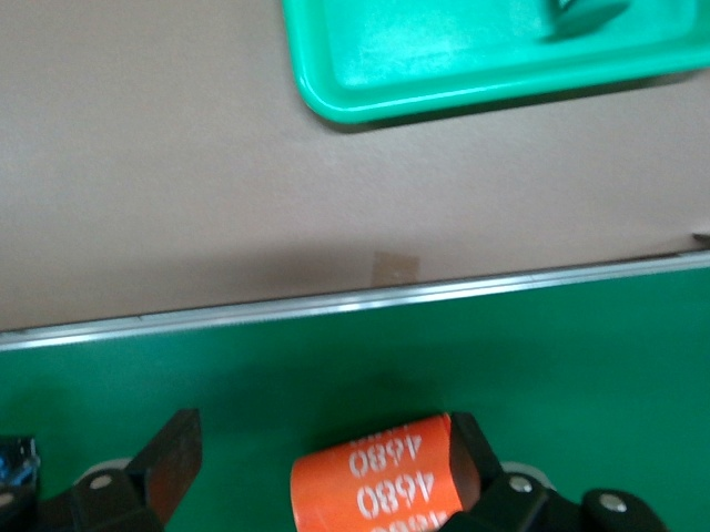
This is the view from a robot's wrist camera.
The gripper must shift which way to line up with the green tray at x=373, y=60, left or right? Right.
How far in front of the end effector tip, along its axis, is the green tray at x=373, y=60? 10.8 centimeters.
